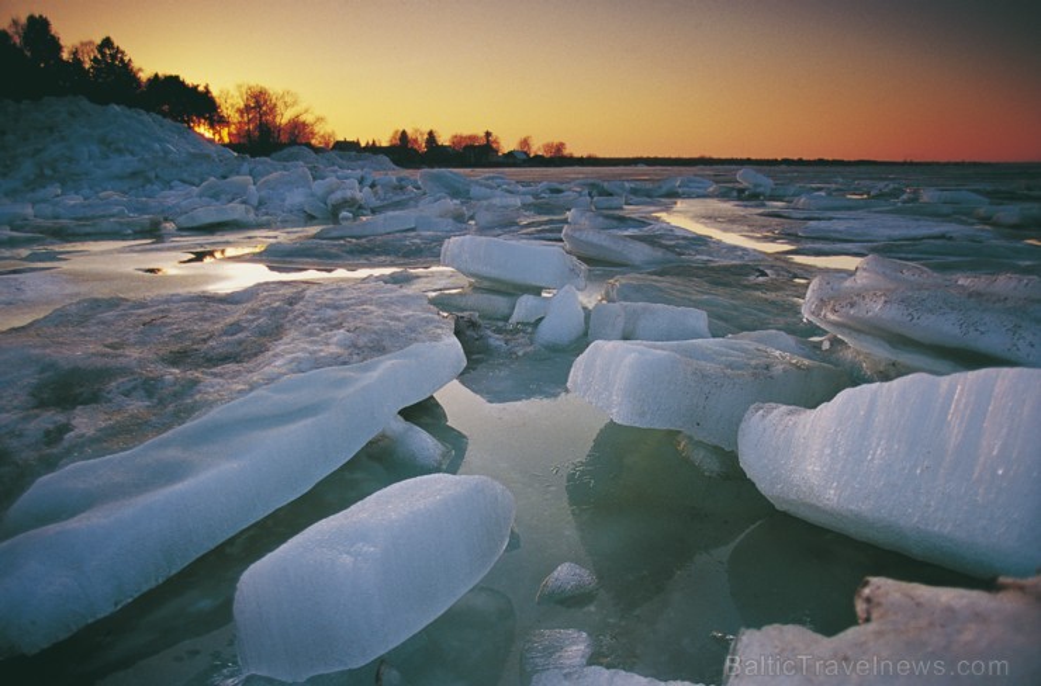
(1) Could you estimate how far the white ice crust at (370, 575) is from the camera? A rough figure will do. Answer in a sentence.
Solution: Measured from the camera, the white ice crust at (370, 575) is 148 cm away.
